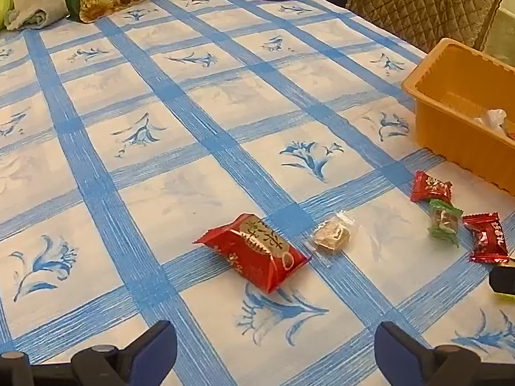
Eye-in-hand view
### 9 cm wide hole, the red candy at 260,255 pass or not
yes

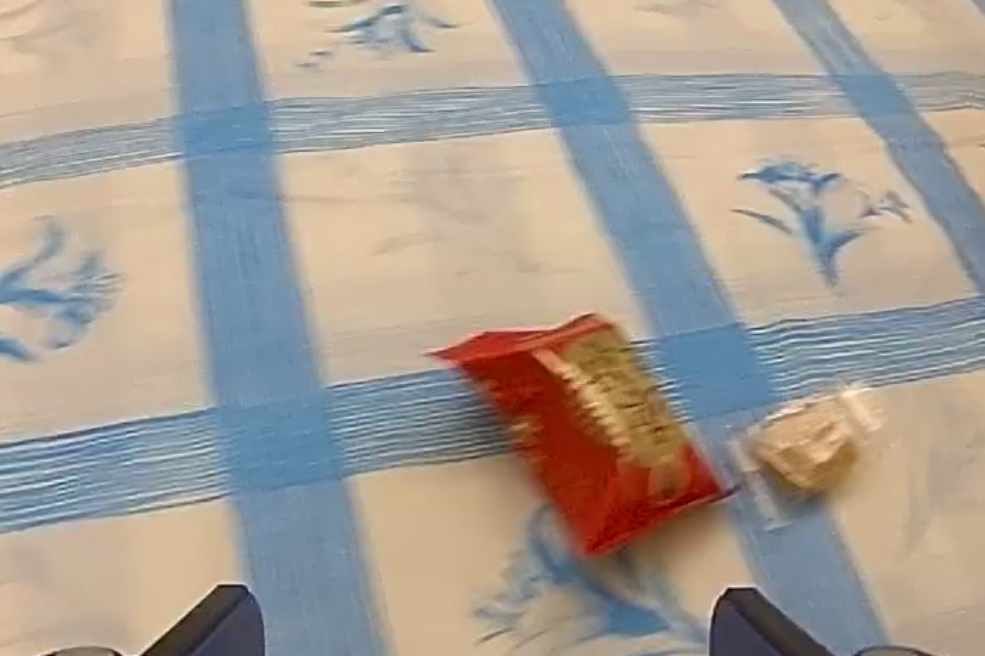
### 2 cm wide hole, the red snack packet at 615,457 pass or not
no

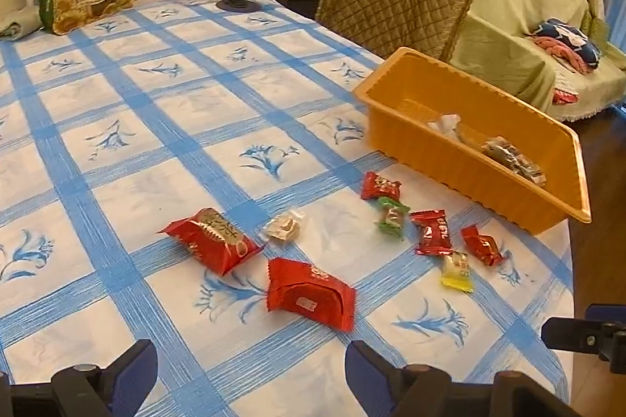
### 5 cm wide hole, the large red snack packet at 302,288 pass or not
yes

